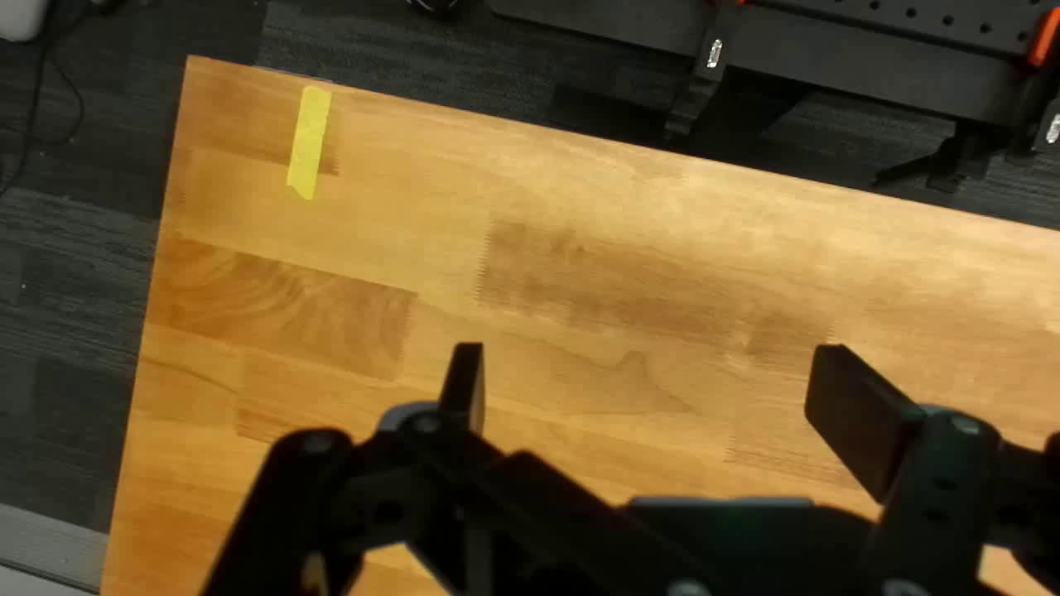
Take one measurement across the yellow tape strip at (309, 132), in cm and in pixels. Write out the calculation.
Physical span ~ 8.6 cm
Edge pixels: (299, 194), (317, 87)
Span in pixels = sqrt((317 - 299)**2 + (194 - 87)**2) = 109 px
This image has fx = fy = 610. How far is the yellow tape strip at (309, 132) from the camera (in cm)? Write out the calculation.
Distance from the camera = focal length * physical span / span in pixels = 610 * 8.6 / 109 = 48.1 cm
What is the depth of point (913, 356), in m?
0.445
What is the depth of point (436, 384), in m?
0.490
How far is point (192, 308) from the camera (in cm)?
50.9
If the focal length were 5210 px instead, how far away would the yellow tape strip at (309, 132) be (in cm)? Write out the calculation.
Distance from the camera = focal length * physical span / span in pixels = 5210 * 8.6 / 109 = 411.1 cm
